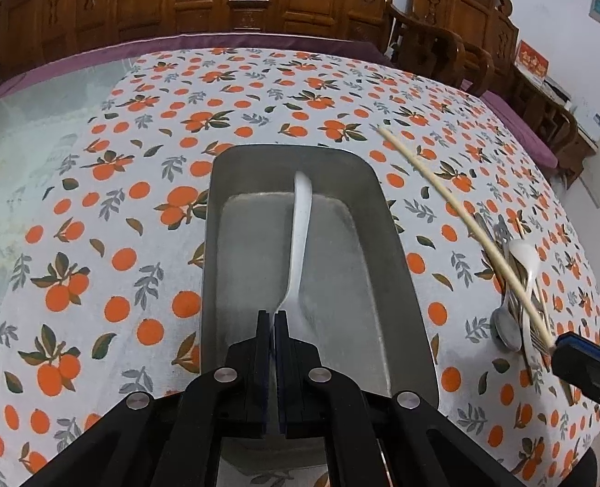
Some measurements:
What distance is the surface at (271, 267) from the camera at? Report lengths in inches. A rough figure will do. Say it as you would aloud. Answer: Eight inches
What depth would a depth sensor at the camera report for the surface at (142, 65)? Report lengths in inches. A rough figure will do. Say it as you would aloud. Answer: Fifteen inches
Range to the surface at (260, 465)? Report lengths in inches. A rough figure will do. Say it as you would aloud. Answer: Five inches
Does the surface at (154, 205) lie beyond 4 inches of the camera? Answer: Yes
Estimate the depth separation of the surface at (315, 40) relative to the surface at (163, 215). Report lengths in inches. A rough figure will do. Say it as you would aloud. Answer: Twenty-five inches
